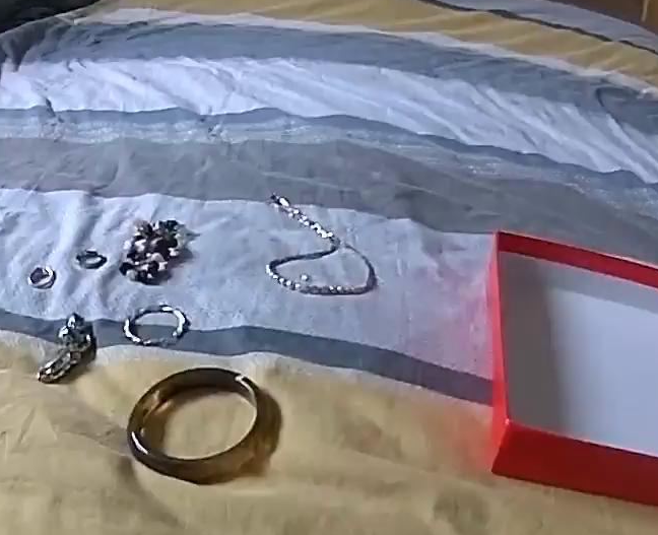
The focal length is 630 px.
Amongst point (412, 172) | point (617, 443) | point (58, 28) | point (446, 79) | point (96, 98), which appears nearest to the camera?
point (617, 443)

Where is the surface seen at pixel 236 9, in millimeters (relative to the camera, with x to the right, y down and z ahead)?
(-201, -648, 1442)

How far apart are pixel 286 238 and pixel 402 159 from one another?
22.0 cm

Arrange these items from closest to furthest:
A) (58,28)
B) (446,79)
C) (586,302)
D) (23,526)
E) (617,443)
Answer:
(23,526) → (617,443) → (586,302) → (446,79) → (58,28)

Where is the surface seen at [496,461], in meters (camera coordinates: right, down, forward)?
(0.090, 0.097, 0.308)

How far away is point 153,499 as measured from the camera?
0.267m

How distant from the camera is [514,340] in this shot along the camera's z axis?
1.357 feet

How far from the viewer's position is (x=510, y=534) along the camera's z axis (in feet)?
0.878

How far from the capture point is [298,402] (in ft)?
1.086

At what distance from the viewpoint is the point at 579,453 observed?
0.957 feet

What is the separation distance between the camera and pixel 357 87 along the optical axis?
0.914 metres

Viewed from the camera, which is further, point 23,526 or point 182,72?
point 182,72

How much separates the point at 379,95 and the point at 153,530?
75.1 centimetres

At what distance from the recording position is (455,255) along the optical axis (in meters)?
0.498

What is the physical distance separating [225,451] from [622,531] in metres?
0.213

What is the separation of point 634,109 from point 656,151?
27.5 centimetres

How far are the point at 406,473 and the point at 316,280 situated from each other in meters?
0.180

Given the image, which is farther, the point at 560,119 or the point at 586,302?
the point at 560,119

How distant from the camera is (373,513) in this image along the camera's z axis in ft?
0.890

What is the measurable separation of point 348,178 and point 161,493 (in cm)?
39.2

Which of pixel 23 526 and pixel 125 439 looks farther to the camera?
pixel 125 439

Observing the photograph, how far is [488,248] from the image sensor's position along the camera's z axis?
20.33 inches

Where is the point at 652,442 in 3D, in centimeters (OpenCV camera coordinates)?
(20.7, 9.6, 34.4)
